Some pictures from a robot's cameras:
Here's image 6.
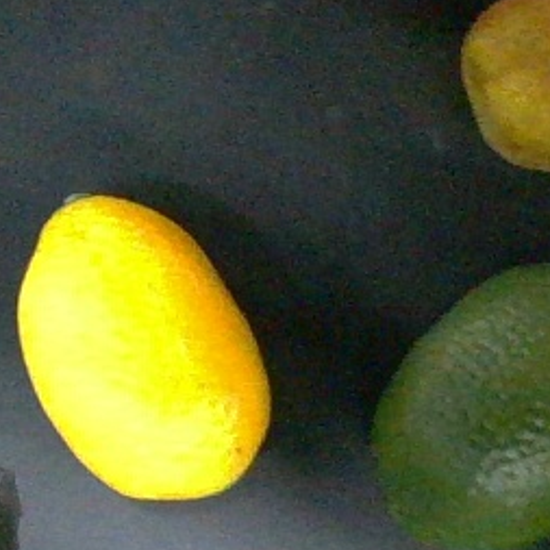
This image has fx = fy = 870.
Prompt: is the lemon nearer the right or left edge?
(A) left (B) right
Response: A

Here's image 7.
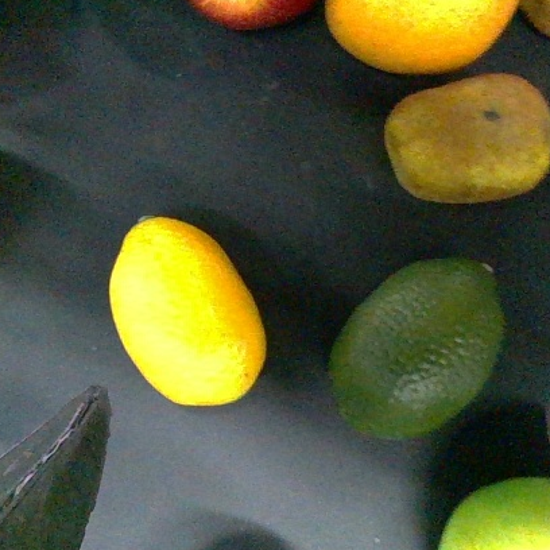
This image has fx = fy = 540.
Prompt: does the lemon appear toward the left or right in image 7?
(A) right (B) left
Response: B

